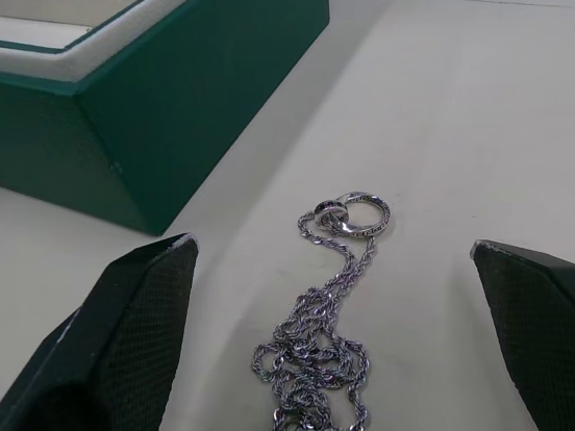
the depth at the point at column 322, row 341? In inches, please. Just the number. 4.0
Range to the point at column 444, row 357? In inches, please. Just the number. 3.7
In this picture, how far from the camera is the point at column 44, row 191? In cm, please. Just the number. 14.6
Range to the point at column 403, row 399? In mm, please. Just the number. 90
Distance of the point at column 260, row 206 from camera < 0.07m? no
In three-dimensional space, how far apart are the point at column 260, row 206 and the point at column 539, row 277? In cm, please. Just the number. 8.7
